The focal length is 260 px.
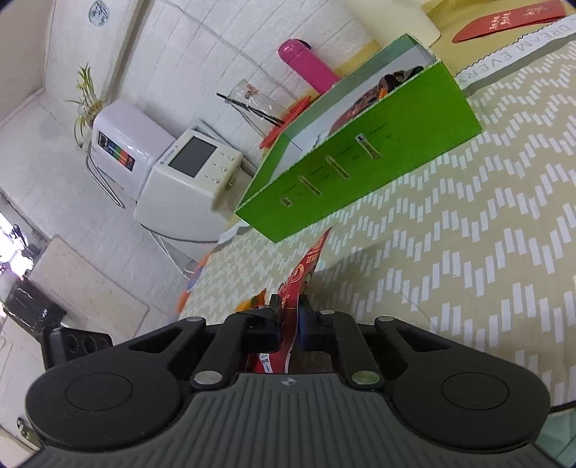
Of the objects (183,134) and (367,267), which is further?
(183,134)

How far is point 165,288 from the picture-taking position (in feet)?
3.47

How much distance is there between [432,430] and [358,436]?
0.58 inches

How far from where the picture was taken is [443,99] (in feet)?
0.52

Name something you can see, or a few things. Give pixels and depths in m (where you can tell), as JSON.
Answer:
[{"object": "red nut bag", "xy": [304, 273]}, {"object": "green box", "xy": [360, 169], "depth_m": 0.231}]

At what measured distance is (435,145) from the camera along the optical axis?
19.1cm

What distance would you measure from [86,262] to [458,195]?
1.19 meters

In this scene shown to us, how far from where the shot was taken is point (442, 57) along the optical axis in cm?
30.0

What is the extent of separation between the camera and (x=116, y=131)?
0.68 meters

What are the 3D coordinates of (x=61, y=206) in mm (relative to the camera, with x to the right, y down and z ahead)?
(-983, -117, 843)

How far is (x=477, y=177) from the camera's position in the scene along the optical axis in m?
0.15

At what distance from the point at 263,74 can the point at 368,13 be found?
362 mm

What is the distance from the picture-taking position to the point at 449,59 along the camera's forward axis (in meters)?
0.28

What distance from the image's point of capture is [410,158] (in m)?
0.21

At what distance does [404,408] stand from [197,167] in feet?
2.70

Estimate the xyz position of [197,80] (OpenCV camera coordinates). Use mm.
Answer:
(-290, -481, 709)

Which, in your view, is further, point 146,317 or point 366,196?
point 146,317

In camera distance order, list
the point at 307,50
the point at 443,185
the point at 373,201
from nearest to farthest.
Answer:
the point at 443,185 → the point at 373,201 → the point at 307,50
